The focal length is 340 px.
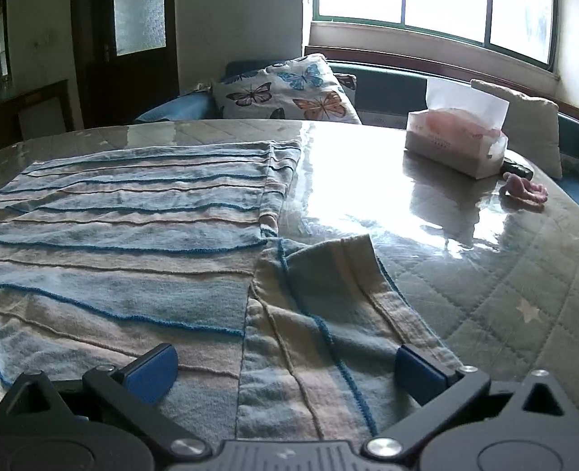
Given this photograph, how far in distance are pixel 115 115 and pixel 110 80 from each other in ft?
0.956

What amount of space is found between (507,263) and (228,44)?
2.011 m

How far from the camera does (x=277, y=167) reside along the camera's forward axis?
358 mm

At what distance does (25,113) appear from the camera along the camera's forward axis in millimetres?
2067

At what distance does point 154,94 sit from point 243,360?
7.891ft

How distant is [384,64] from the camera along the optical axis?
6.326 ft

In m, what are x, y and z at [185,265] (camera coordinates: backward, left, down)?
(-0.217, 0.069, 0.019)

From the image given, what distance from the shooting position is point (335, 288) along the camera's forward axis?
0.624ft

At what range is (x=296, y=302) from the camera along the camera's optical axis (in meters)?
0.187

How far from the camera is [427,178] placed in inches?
14.20

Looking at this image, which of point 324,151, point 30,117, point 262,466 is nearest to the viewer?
point 262,466

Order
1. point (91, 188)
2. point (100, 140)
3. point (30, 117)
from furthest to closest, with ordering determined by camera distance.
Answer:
point (30, 117), point (100, 140), point (91, 188)

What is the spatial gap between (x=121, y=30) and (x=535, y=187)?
279.1cm

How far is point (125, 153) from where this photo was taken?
1.363 feet

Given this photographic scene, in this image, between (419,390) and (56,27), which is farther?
(56,27)

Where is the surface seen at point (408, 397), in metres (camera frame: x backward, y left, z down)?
(-0.137, -0.056, 0.074)

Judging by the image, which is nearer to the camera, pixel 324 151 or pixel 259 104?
pixel 324 151

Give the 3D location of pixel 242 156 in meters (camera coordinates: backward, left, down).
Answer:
(-0.396, 0.056, -0.095)

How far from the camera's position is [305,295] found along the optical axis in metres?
0.190

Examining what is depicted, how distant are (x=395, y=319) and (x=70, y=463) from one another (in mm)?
169

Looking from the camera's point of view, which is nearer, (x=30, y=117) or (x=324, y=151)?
(x=324, y=151)

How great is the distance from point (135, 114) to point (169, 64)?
20.74 inches

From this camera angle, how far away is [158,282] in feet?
0.662
